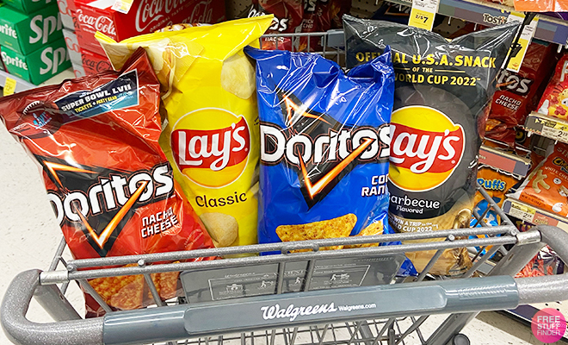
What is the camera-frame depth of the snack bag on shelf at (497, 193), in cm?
149.4
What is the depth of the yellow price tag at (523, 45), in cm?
101.8
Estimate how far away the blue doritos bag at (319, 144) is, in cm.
80.0
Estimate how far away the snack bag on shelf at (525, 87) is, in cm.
138.1
